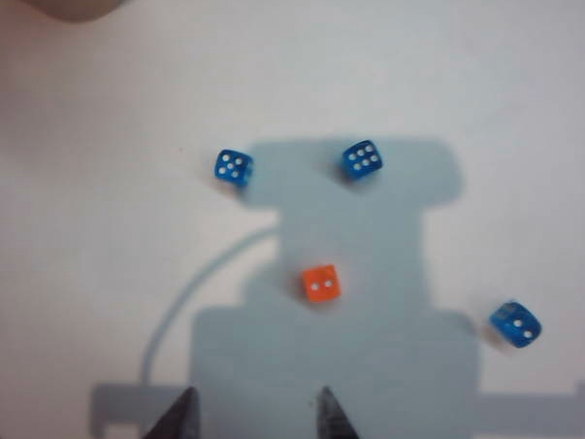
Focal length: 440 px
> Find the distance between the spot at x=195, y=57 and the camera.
17.6 cm
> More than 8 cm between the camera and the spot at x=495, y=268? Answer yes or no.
yes
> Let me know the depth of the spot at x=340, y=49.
17.2 cm
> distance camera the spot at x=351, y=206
16.9 cm
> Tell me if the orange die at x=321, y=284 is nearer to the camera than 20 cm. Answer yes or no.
yes
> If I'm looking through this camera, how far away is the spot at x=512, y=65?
16.7 cm
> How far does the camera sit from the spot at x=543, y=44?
16.6 cm
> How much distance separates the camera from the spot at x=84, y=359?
17.6 cm
